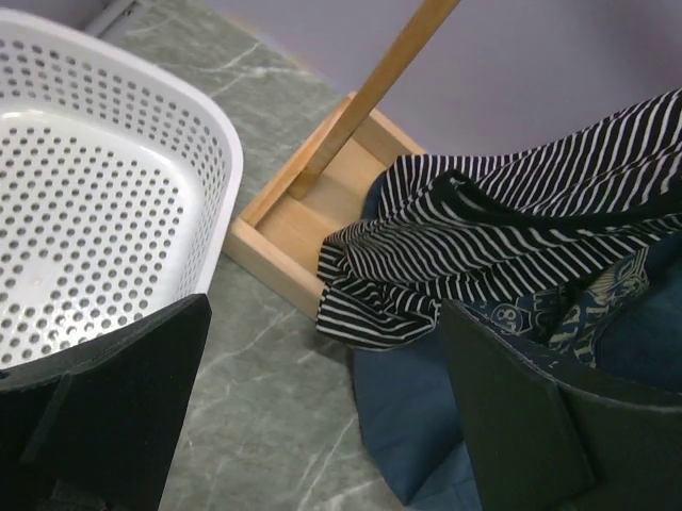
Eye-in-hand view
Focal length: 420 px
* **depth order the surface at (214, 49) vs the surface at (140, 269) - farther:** the surface at (214, 49)
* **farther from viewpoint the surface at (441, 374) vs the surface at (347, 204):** the surface at (347, 204)
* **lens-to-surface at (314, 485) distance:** 14.7 inches
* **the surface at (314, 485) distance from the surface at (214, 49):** 18.8 inches
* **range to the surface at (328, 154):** 14.8 inches
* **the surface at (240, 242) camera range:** 14.7 inches
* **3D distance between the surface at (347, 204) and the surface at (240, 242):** 6.1 inches
